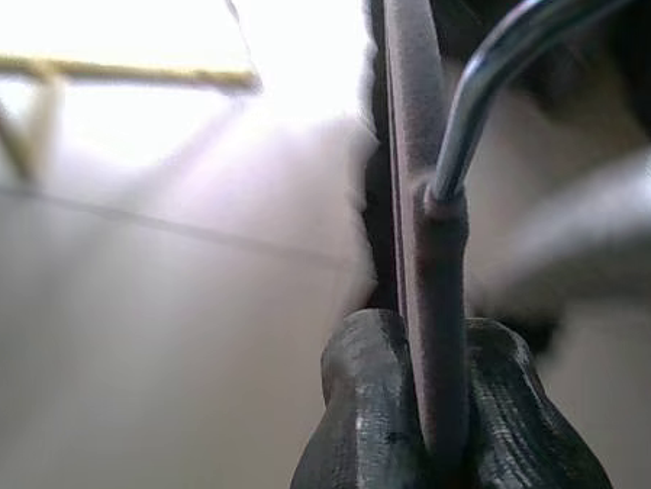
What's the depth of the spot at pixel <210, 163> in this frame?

1024 millimeters

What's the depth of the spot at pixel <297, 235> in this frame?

982 millimeters

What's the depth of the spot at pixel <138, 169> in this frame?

1015 millimeters

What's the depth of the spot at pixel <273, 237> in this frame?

980 millimeters

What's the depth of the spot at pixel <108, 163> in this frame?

1016 millimeters

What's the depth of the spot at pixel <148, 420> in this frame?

883 millimeters

